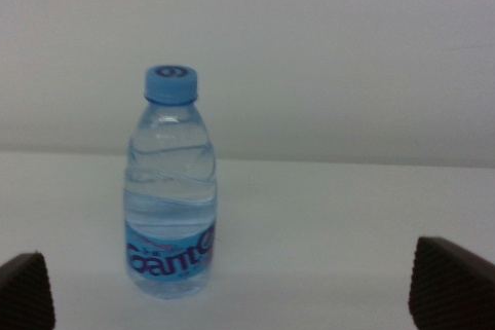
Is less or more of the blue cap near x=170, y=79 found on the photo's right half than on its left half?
less
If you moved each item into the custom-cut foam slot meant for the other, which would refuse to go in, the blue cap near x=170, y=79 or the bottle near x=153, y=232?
the bottle
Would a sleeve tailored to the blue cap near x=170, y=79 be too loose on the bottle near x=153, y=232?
no
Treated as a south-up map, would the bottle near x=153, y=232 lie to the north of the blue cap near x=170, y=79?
yes
